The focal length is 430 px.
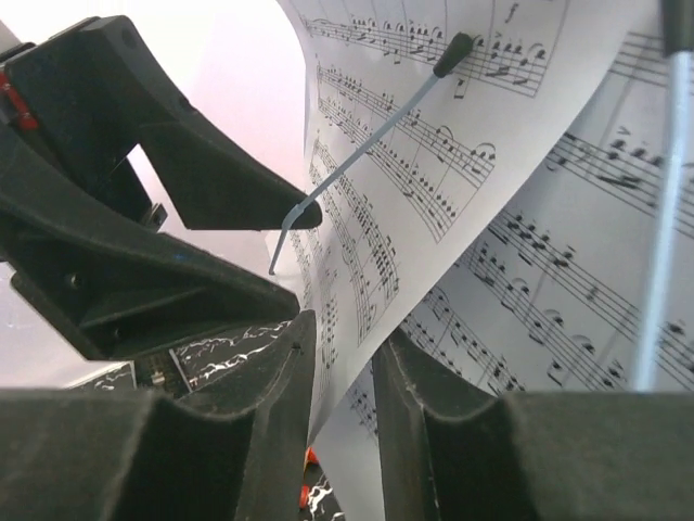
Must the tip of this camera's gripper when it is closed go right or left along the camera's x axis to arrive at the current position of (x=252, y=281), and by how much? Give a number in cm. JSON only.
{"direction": "left", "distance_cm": 3.4}

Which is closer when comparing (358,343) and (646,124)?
(646,124)

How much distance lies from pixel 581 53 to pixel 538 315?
0.212 feet

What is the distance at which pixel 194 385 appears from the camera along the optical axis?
723 mm

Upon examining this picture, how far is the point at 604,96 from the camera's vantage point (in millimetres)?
88

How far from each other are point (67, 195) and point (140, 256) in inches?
1.11

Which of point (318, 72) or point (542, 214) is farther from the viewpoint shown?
point (318, 72)

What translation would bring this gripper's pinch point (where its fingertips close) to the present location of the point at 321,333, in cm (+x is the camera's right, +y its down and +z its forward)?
(-0.9, 0.8, 2.3)

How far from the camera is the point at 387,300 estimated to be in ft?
0.442

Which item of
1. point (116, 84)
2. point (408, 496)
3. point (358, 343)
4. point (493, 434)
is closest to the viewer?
point (493, 434)

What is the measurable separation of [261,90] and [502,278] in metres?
0.707

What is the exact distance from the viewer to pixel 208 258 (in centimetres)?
15.4

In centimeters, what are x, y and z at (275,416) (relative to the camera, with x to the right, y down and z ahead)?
(-1.2, 2.5, 7.0)

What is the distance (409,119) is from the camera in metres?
0.149

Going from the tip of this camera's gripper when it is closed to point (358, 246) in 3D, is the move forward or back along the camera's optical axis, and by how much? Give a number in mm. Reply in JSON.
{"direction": "forward", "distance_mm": 19}

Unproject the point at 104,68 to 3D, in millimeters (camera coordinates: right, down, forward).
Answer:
(-97, -78, 168)

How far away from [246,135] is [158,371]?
0.422 metres

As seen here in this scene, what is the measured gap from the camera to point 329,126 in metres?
0.208

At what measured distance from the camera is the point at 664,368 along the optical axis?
8.6 cm

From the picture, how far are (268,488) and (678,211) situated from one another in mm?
88

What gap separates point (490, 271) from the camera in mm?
129

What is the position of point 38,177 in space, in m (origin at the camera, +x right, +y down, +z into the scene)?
(-0.094, -0.026, 0.127)

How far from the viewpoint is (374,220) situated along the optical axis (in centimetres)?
16.0

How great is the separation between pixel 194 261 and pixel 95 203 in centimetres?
3.6

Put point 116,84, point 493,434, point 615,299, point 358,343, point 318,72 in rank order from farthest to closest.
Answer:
point 318,72 → point 116,84 → point 358,343 → point 615,299 → point 493,434

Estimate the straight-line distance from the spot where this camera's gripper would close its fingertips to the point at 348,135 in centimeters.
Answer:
9.0

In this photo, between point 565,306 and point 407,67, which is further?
point 407,67
